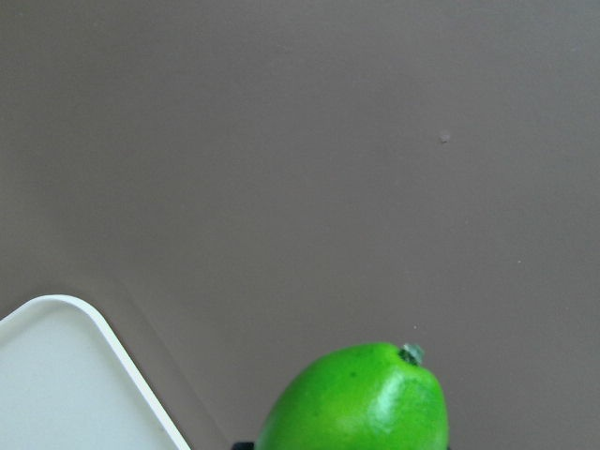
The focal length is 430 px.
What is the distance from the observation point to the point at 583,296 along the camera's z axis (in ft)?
0.768

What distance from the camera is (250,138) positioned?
0.246 metres

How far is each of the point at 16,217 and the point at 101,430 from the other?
0.142 m

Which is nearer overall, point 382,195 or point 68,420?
point 382,195

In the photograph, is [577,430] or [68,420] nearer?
[577,430]

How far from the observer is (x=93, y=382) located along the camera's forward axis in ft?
0.875

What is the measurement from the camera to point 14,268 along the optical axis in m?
0.268

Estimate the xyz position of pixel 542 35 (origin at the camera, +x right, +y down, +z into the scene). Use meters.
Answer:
(0.126, -0.098, 0.225)

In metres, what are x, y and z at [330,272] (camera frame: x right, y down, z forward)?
(0.017, 0.028, 0.248)

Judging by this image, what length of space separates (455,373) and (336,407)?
0.532ft

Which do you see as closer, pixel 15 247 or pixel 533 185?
pixel 533 185

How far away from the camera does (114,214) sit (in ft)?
0.847

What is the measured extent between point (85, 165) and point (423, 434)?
23.5 cm

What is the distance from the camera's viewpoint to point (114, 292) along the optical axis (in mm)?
262

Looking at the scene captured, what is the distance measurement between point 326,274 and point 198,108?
0.120 meters

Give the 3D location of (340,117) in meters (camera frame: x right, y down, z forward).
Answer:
(0.022, -0.059, 0.240)

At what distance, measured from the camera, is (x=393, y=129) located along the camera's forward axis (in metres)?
0.237

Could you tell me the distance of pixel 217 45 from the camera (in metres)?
0.243

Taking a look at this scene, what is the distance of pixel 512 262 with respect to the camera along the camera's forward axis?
9.31 inches

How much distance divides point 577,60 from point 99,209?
277 mm

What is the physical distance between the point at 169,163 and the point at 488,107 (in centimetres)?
18.0
